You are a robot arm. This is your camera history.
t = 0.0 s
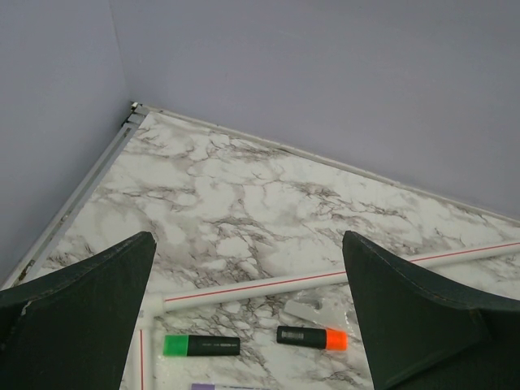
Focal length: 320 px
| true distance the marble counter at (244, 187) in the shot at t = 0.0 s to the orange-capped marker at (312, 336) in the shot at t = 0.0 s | 290 mm |
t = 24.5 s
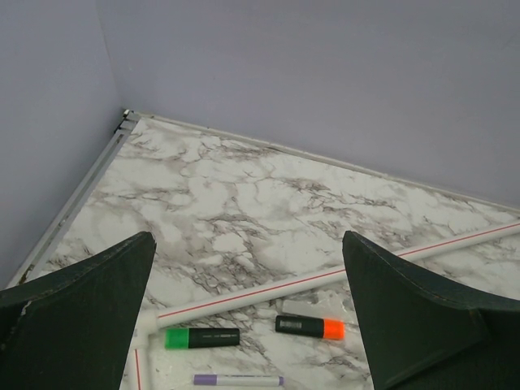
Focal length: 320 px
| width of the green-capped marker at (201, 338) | 26 mm |
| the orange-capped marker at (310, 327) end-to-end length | 108 mm |
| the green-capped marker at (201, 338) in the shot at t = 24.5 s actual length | 104 mm |
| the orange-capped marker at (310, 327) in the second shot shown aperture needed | 29 mm |
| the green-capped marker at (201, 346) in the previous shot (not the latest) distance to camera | 435 mm |
